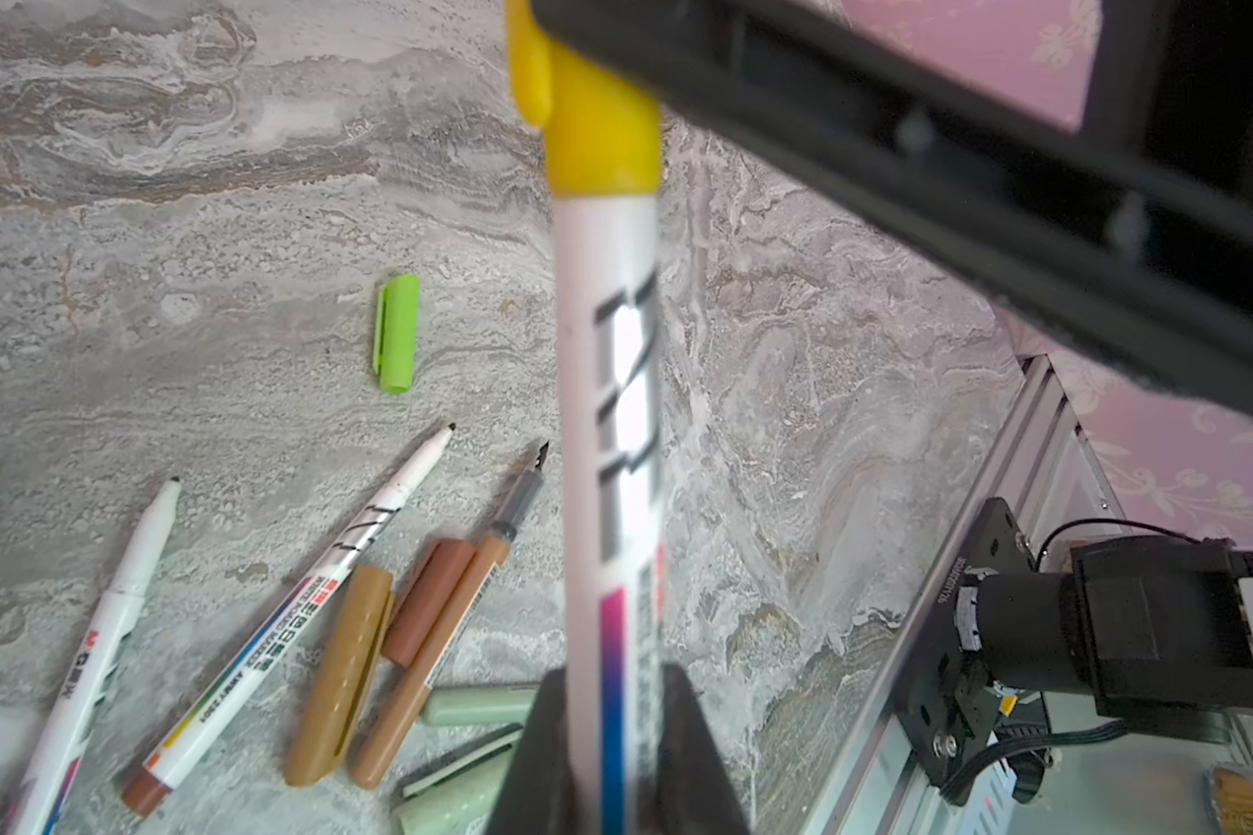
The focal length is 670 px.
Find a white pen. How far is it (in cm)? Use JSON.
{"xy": [196, 731], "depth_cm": 18.1}
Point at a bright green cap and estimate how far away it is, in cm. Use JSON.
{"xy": [400, 292], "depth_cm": 25.3}
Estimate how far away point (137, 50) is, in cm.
23.0
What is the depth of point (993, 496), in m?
0.51
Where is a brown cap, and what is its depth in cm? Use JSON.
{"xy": [144, 793], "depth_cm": 17.3}
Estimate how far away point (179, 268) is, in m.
0.22
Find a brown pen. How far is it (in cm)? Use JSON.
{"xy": [400, 711], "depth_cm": 21.4}
